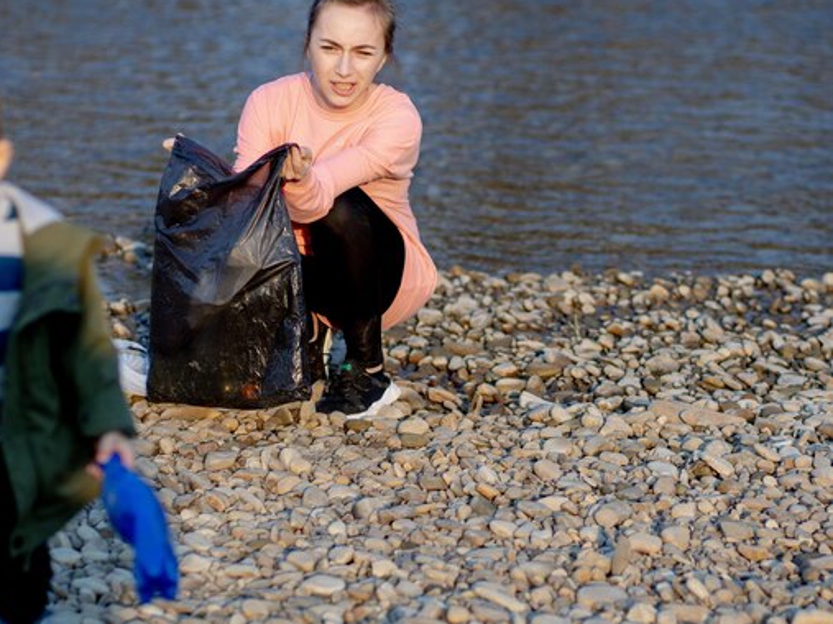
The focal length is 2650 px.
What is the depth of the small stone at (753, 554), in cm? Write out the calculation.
Opposite edges: (736, 551), (771, 555)
True size ~ 11.6 cm
Size in the image = sqrt((771 - 736)**2 + (555 - 551)**2) = 35 px
Depth = focal length * true size / size in the image = 2650 * 11.6 / 35 = 878.3 cm
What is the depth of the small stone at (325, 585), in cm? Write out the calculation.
Opposite edges: (301, 583), (345, 588)
True size ~ 13.7 cm
Size in the image = sqrt((345 - 301)**2 + (588 - 583)**2) = 44 px
Depth = focal length * true size / size in the image = 2650 * 13.7 / 44 = 825.1 cm
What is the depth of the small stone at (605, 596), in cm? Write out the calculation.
Opposite edges: (576, 596), (627, 596)
True size ~ 15.8 cm
Size in the image = 627 - 576 = 51 px
Depth = focal length * true size / size in the image = 2650 * 15.8 / 51 = 821.0 cm
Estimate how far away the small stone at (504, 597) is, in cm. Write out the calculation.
Opposite edges: (474, 584), (529, 609)
True size ~ 18.6 cm
Size in the image = sqrt((529 - 474)**2 + (609 - 584)**2) = 60 px
Depth = focal length * true size / size in the image = 2650 * 18.6 / 60 = 821.5 cm
